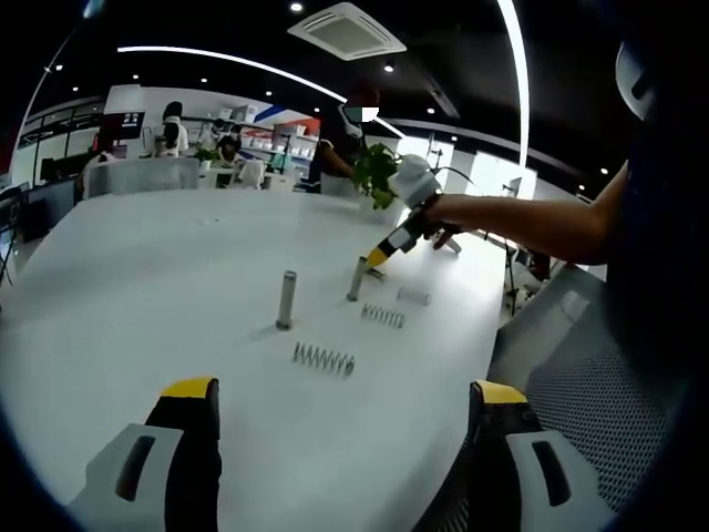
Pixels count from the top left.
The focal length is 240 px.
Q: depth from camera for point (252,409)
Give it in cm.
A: 13.1
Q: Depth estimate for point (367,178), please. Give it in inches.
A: 34.4
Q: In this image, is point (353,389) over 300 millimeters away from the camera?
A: no
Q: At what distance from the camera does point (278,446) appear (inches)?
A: 4.4
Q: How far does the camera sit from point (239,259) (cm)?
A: 33.5
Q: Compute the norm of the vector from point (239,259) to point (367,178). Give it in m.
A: 0.687
